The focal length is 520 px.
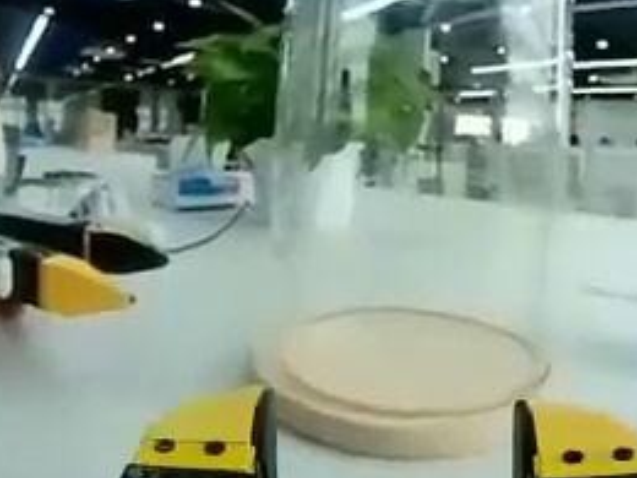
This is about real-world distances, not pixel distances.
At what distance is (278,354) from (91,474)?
0.399ft

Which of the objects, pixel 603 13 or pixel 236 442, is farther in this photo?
pixel 603 13

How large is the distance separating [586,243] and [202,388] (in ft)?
2.15

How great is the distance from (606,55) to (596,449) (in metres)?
5.20

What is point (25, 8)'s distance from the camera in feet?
14.88

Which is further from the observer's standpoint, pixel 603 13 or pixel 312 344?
pixel 603 13

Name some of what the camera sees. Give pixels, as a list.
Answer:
- clear glass dome [420, 121]

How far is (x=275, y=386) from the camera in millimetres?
235

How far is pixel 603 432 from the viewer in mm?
81

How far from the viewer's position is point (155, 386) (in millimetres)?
249

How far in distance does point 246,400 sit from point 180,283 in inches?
13.74

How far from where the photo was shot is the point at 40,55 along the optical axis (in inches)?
187.28

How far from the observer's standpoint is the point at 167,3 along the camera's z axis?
472.6cm

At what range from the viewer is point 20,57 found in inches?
184.76

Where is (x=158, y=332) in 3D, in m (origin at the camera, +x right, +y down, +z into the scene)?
(-0.104, 0.062, 0.322)

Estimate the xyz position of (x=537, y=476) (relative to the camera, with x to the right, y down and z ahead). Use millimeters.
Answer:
(34, 41, 74)

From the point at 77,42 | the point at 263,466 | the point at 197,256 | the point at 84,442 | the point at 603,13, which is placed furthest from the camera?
the point at 77,42

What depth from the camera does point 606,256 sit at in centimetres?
61.0
